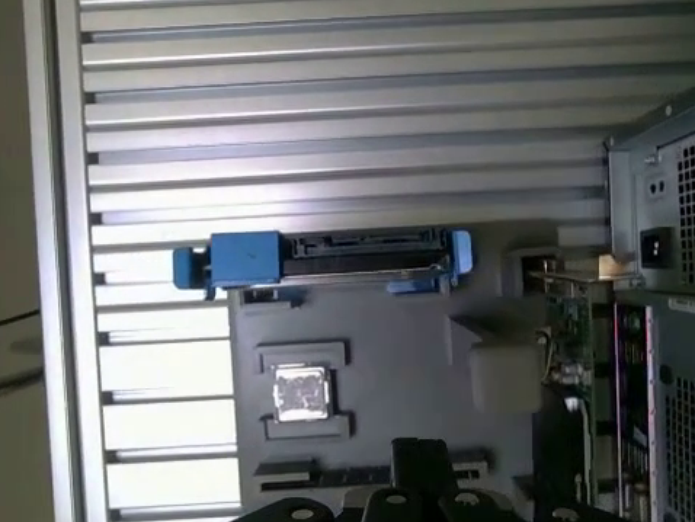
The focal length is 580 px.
- Locate a square processor chip and estimate the distance from the camera (metres).
- (301, 394), 0.358 m
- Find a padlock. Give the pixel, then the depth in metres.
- No padlock visible
- Estimate the true distance between the spot at (156, 432) and the spot at (115, 415).
- 0.029 m
